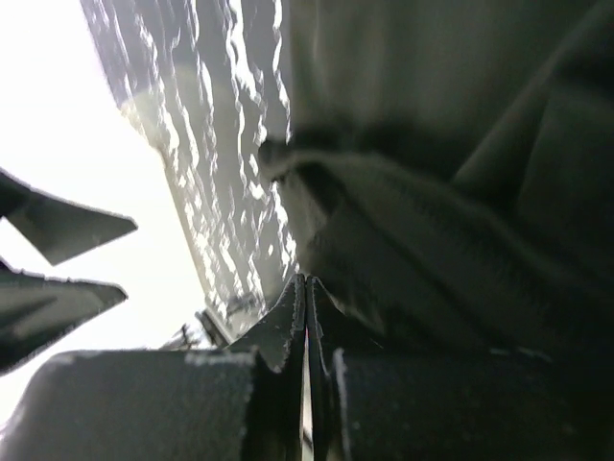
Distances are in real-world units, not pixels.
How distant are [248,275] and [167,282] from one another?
0.962 ft

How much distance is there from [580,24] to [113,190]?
596 millimetres

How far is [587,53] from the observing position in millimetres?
73

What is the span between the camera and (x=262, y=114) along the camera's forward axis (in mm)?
209

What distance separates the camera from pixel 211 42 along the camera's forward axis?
222mm

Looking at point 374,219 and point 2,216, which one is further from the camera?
point 2,216

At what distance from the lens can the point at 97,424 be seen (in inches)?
1.20

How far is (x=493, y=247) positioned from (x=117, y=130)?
0.584m

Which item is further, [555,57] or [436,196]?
[436,196]

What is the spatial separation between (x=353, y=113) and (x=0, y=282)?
203mm

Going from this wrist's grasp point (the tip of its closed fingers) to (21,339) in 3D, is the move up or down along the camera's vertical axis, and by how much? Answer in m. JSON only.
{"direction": "down", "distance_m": 0.041}

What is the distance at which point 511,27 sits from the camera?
0.281ft

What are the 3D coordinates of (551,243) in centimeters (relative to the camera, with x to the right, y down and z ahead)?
(5.6, 0.2, 8.7)

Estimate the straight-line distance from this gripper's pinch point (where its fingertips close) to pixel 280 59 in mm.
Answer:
104

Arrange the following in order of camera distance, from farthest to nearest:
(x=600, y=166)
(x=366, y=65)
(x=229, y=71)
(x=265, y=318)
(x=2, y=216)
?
(x=2, y=216)
(x=229, y=71)
(x=366, y=65)
(x=265, y=318)
(x=600, y=166)

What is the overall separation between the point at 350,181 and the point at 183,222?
39.4 centimetres

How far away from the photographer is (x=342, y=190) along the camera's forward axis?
0.150m

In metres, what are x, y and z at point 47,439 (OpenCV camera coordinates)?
(-0.021, 0.016, 0.030)

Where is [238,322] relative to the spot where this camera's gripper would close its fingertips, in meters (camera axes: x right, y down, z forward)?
(-0.090, 0.092, 0.328)

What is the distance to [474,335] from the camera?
0.374 ft

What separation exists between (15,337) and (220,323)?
1.237 ft

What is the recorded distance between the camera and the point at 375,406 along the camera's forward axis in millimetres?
35

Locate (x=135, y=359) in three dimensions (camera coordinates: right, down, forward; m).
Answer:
(-0.016, 0.011, 0.034)

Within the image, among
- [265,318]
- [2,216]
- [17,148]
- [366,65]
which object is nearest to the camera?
[265,318]

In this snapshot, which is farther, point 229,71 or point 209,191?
point 209,191

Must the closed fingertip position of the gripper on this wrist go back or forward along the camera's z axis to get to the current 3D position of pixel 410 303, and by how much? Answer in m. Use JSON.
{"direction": "back", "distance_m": 0.021}

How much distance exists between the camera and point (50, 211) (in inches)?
11.15
